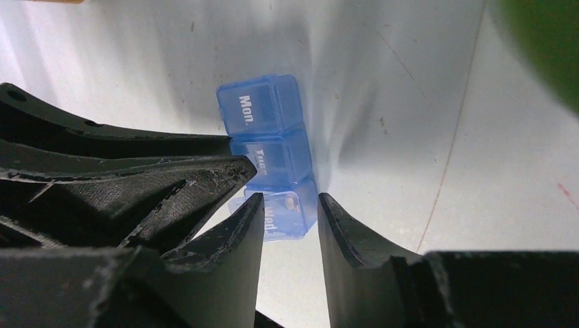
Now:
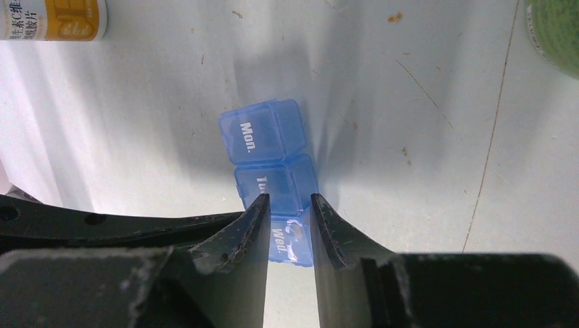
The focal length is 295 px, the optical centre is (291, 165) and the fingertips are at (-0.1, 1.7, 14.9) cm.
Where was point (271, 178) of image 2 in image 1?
[267, 151]
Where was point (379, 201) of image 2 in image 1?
[359, 170]
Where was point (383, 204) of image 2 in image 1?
[363, 173]
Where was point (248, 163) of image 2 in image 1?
[245, 136]
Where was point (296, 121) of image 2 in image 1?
[294, 97]
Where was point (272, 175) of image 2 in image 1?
[269, 148]
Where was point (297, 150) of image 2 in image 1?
[294, 125]
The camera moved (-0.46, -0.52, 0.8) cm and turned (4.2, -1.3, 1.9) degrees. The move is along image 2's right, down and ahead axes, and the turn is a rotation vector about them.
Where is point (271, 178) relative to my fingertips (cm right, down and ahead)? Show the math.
Match in image 1: (267, 151)
Lens distortion: small
Corrected for the turn = (267, 151) rotated by (-4.2, 1.3, -1.9) degrees = (274, 173)
Shift in y = 173 - 178 = -5 px, too small to triangulate
Depth: about 14.8 cm
Right of the camera = (x - centre x) * depth / focal length = (271 - 291) * 14.8 / 295 = -1.0 cm
Down from the camera = (y - centre y) * depth / focal length = (178 - 165) * 14.8 / 295 = 0.7 cm
From the fingertips = (right, down, depth) - fingertips = (-1.0, 0.7, 14.8) - (-0.1, 1.7, 14.9) = (-0.9, -1.0, -0.1) cm
If I closed now, would that point be between the fingertips? maybe
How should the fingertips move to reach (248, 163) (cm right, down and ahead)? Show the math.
Match in image 1: (245, 136)
Lens distortion: small
Corrected for the turn = (245, 136) rotated by (-4.2, 1.3, -1.9) degrees = (251, 159)
Shift in y = 159 - 163 = -4 px, too small to triangulate
Depth: about 15.3 cm
Right of the camera = (x - centre x) * depth / focal length = (248 - 291) * 15.3 / 295 = -2.2 cm
Down from the camera = (y - centre y) * depth / focal length = (163 - 165) * 15.3 / 295 = -0.1 cm
From the fingertips = (right, down, depth) - fingertips = (-2.2, -0.1, 15.3) - (-0.1, 1.7, 14.9) = (-2.1, -1.8, 0.4) cm
If I closed now, would that point be between the fingertips? no
